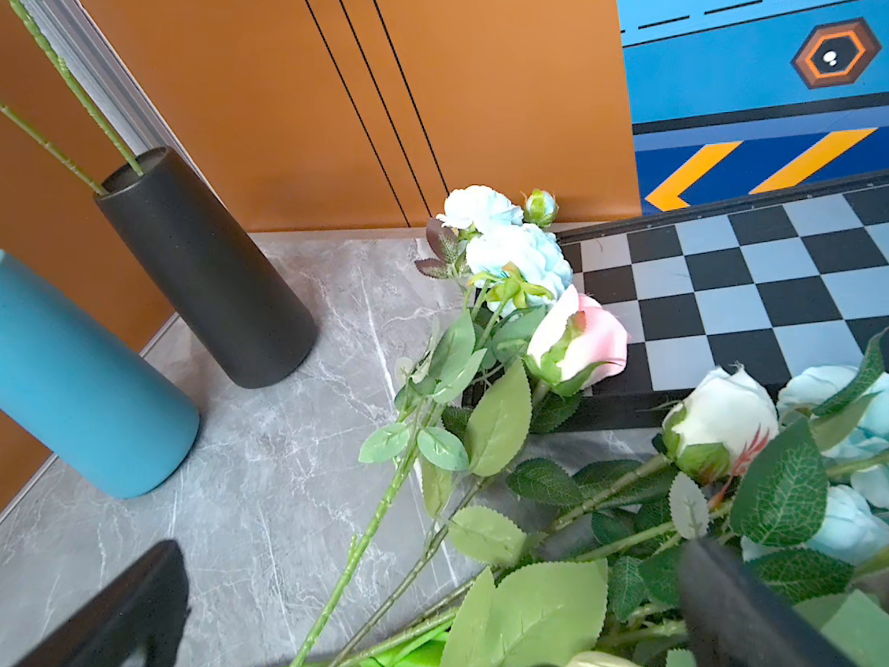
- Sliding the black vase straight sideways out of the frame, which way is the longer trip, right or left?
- Right
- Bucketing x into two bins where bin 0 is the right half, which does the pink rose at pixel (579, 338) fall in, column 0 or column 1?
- Column 0
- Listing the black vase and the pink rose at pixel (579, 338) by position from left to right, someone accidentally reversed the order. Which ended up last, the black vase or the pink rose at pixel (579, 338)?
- The black vase
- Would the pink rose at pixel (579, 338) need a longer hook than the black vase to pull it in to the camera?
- No
